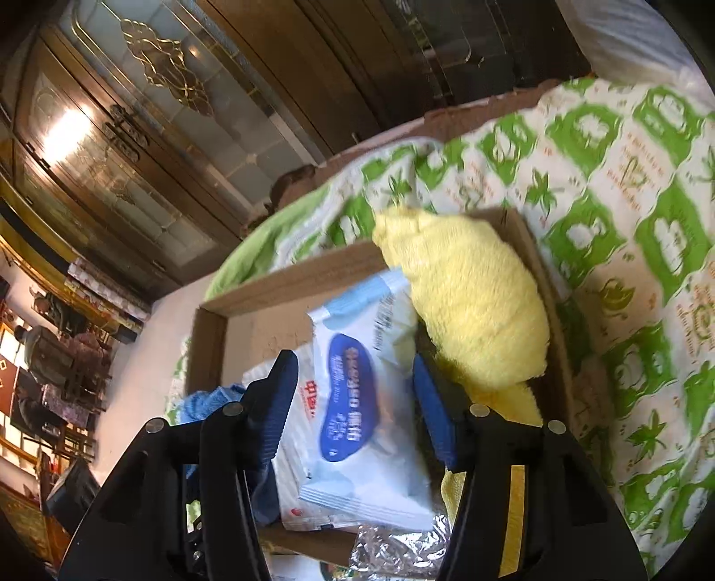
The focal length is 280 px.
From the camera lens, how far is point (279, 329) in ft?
0.769

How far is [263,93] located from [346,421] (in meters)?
0.926

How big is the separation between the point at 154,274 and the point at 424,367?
7.186ft

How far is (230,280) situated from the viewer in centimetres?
25.9

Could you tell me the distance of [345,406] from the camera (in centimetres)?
13.5

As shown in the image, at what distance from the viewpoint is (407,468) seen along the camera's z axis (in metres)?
0.102

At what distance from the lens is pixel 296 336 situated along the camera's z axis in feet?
0.724

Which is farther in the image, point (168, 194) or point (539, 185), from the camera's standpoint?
point (168, 194)

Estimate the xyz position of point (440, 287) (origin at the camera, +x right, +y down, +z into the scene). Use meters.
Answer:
(0.038, -0.002, 0.116)

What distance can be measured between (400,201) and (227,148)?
3.200 feet

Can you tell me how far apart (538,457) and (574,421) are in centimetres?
5.3

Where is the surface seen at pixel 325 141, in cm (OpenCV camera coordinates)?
(-9.4, -50.1, 82.0)

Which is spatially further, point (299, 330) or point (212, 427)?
point (299, 330)

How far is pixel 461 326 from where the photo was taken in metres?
0.110

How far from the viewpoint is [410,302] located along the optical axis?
13.8cm

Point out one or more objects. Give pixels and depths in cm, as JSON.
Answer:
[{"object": "white-and-blue wipes packet", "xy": [362, 402], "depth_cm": 12.6}, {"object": "yellow towel", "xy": [469, 295], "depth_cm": 10.6}]

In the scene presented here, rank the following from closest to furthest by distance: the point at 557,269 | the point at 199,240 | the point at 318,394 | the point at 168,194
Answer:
the point at 557,269
the point at 318,394
the point at 168,194
the point at 199,240

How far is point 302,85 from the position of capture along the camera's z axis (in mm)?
644
